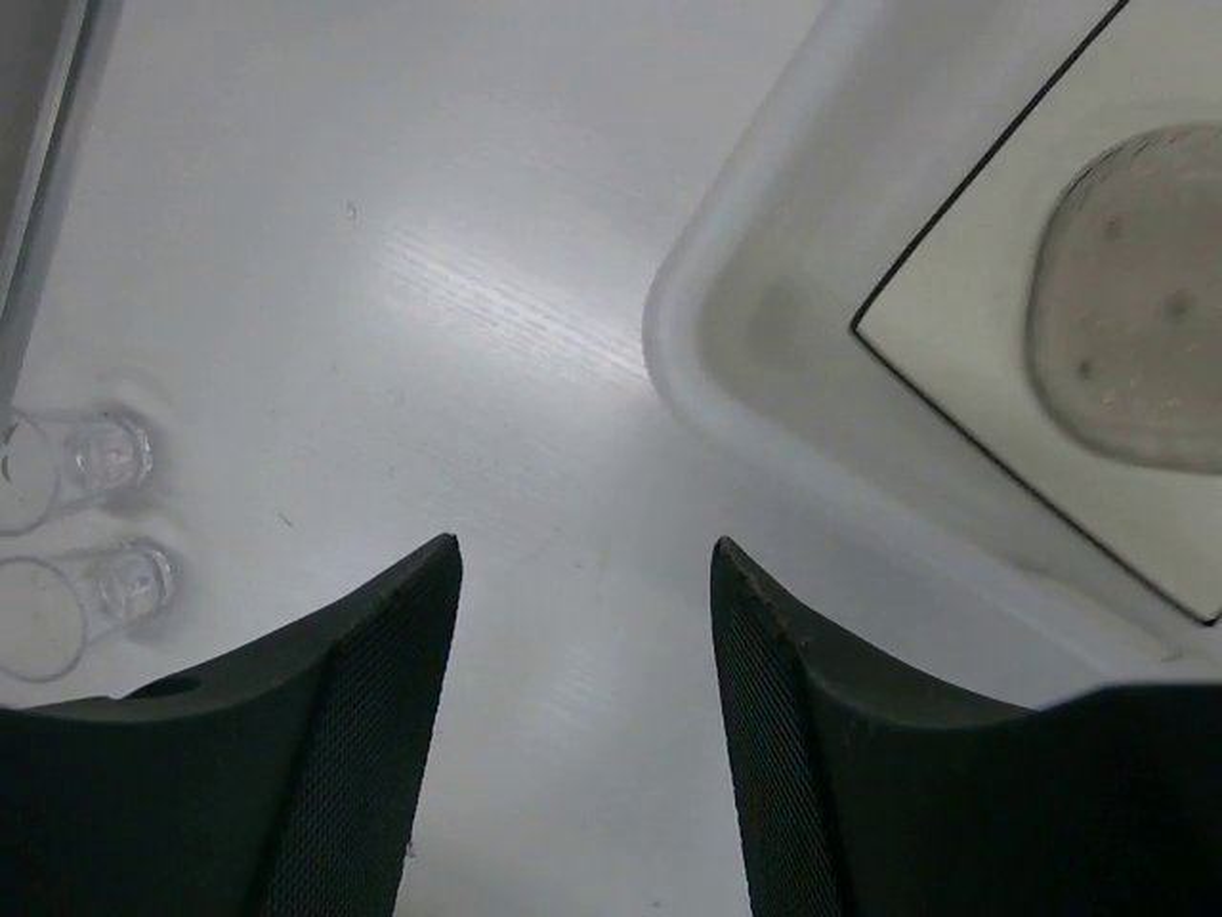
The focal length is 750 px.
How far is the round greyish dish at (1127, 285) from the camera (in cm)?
33.6
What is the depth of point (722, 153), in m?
0.36
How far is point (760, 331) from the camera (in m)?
0.37
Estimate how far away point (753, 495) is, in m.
0.38
